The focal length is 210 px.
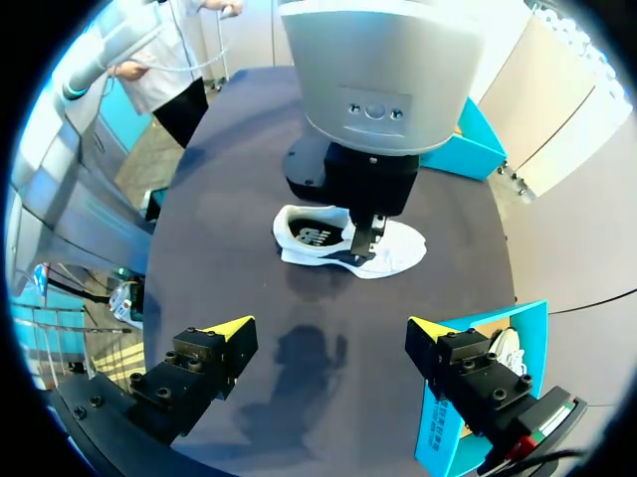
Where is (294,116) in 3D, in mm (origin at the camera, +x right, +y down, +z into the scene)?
(-114, -383, 538)

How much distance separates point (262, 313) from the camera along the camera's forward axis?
366 millimetres

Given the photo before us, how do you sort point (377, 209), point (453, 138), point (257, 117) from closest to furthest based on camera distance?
point (377, 209) < point (453, 138) < point (257, 117)

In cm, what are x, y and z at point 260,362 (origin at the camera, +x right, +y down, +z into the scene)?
(-13.6, 22.2, 33.5)

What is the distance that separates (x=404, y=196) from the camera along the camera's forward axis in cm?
15.3

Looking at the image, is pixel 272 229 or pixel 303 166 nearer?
pixel 303 166

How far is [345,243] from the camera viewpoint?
0.322 metres

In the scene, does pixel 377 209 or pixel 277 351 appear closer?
pixel 377 209

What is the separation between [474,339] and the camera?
65mm

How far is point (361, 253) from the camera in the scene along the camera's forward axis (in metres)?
0.186

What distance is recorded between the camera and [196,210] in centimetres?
41.5

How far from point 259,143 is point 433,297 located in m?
0.572

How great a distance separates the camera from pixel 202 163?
1.503ft

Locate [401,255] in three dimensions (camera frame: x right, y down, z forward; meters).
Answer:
(0.127, 0.021, 0.369)

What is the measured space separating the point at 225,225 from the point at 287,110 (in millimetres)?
407

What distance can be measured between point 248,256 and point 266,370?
0.744ft

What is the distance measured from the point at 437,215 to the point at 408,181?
39.9 cm

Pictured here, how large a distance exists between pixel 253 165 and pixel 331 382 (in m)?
0.513

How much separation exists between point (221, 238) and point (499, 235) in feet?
2.437

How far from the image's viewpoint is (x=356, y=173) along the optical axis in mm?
137

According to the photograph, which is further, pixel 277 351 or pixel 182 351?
pixel 277 351

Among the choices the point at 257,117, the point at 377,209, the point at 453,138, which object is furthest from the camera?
the point at 257,117

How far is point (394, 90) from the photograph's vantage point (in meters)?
0.062
